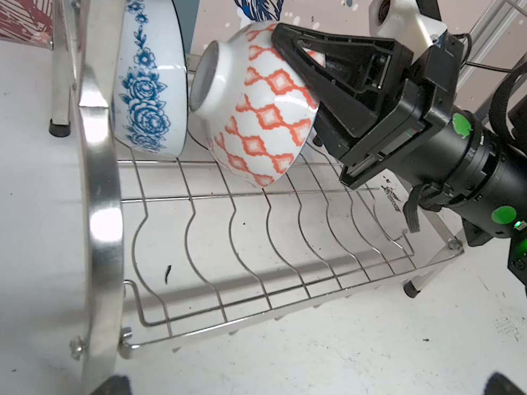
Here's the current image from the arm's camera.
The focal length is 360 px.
The blue-floral white bowl @ (x=152, y=102) is, relative to the gripper in this image, on the left.
Toward the blue-floral white bowl @ (x=152, y=102), the dish rack @ (x=198, y=276) must move in the image in this vertical direction: up.
With respect to the dish rack @ (x=198, y=276), the fingertips show up on the right side of the frame.
